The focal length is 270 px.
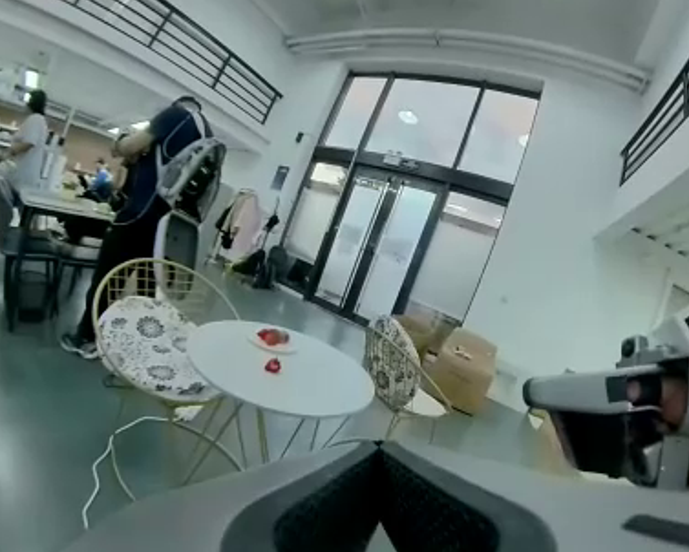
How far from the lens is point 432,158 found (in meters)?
4.05

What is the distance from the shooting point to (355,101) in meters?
4.82

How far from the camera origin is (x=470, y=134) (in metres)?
3.82

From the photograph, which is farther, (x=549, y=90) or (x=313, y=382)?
(x=549, y=90)

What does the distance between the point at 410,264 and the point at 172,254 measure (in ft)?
10.82

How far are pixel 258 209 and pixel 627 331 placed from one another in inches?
225.34

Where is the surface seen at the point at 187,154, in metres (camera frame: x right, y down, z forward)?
(-0.798, -0.625, 1.284)

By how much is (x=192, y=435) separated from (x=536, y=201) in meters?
4.13

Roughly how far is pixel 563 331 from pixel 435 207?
248.8 centimetres

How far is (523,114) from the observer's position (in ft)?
11.40

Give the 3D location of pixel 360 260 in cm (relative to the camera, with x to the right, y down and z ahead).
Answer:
(26.0, -25.3, 441.3)

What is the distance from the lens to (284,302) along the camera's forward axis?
13.856 ft

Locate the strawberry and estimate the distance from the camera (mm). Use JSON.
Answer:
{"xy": [275, 366], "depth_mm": 601}

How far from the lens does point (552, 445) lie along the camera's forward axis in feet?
6.91

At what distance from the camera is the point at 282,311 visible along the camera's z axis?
3792 millimetres

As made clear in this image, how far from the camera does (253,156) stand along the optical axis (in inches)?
210.93

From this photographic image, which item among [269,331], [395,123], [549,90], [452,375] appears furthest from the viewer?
[395,123]

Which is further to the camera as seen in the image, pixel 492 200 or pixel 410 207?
pixel 410 207
